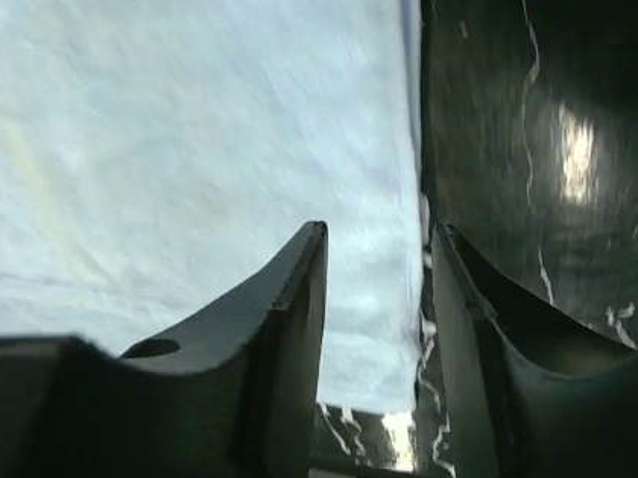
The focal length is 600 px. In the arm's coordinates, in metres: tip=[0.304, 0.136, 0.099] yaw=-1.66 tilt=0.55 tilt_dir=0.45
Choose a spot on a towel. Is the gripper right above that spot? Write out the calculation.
Towel: pixel (155, 8)
Spot straight below the gripper: (452, 122)
Offset right in the picture ≈ -0.121 m
Offset up in the picture ≈ 0.039 m
Picture right, in the arm's axes = (cos(yaw), sin(yaw)) = (cos(-1.66), sin(-1.66)) = (-0.089, -0.996)
Picture up, in the arm's axes = (-sin(yaw), cos(yaw)) = (0.996, -0.089)
Move = offset right × picture right + offset up × picture up = -0.121 × (-0.089, -0.996) + 0.039 × (0.996, -0.089) = (0.050, 0.117) m
New position = tip + move = (0.304, 0.136) + (0.050, 0.117) = (0.354, 0.253) m
Length of the move = √(0.050² + 0.117²) = 0.127 m
Lined up (within 0.02 m)? 0.127 ≥ 0.02, so no
